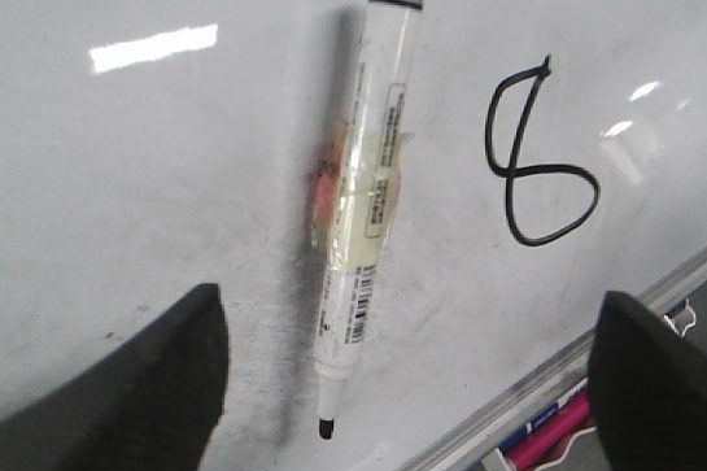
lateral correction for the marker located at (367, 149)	left
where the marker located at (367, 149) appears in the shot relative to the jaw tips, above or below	above
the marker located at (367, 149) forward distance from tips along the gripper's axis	7.2 cm
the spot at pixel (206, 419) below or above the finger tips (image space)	below
